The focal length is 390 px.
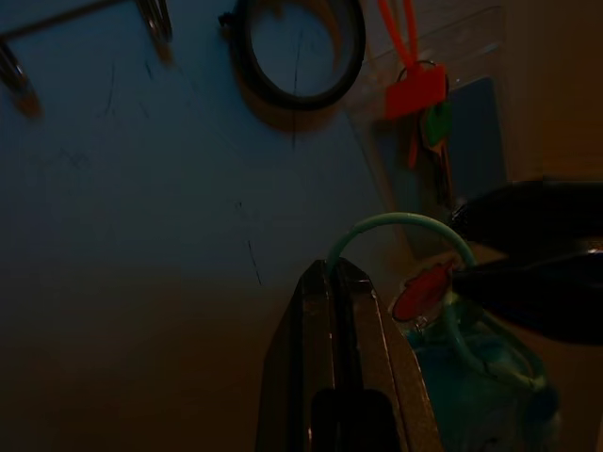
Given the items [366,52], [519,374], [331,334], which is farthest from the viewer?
[366,52]

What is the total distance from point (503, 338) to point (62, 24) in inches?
6.11

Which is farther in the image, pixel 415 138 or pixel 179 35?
pixel 415 138

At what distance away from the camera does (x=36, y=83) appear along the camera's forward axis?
0.117 meters

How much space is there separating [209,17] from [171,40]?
0.051 feet

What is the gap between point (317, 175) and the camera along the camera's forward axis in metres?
0.165

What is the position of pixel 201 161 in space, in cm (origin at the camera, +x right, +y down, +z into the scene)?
(-3.9, -2.4, 14.4)

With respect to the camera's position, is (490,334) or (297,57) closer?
(490,334)

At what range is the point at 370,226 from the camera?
103mm

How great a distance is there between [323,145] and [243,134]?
0.115ft

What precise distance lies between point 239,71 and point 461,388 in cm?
12.5

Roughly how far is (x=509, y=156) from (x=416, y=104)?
0.263 feet

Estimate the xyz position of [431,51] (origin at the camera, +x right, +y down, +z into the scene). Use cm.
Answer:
(5.7, -7.7, 17.0)

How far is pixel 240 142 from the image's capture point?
0.486ft

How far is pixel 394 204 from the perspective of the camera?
18.5 centimetres

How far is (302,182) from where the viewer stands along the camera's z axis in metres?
0.164

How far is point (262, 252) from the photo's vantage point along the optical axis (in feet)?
0.540

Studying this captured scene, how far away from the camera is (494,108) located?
0.193 metres

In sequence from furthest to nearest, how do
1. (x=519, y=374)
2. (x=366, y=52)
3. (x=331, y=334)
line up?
(x=366, y=52) → (x=519, y=374) → (x=331, y=334)

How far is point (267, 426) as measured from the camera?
0.199ft

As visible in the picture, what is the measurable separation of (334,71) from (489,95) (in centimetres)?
8.8

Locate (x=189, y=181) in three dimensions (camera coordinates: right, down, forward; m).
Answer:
(-0.043, -0.016, 0.144)
